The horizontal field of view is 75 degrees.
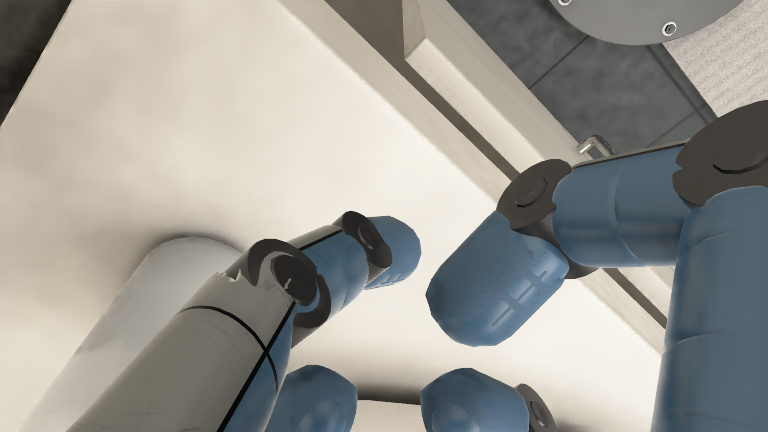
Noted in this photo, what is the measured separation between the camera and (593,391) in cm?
31.7

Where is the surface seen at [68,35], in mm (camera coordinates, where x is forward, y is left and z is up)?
(213, 134, 77)

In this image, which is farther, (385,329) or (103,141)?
(385,329)

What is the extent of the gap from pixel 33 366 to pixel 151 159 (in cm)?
18.3

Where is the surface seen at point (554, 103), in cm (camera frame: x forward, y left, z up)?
(108.8, -37.1, 24.5)

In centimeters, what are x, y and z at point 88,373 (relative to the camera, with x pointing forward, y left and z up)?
(18.3, 10.8, -5.7)

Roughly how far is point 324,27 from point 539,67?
92.1cm

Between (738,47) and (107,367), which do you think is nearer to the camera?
(107,367)

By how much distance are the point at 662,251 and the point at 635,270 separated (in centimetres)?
37.3

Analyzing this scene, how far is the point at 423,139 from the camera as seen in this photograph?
0.233 m

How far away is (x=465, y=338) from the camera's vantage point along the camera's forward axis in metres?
0.090

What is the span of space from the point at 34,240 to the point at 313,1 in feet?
0.639

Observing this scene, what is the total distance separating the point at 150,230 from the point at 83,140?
54mm

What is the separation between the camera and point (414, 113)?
24.7cm

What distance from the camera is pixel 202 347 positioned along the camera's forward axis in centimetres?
6.2

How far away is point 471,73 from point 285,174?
0.191m

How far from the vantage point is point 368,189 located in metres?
0.247

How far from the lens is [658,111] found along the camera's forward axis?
3.581ft

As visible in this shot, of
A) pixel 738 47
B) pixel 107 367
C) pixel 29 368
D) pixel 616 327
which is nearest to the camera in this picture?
pixel 107 367

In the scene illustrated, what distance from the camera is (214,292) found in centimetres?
7.3

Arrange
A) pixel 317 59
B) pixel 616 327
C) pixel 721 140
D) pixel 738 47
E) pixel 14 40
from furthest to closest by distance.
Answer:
1. pixel 738 47
2. pixel 14 40
3. pixel 616 327
4. pixel 317 59
5. pixel 721 140

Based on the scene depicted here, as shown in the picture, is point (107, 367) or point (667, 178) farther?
point (107, 367)

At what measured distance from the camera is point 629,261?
76 mm
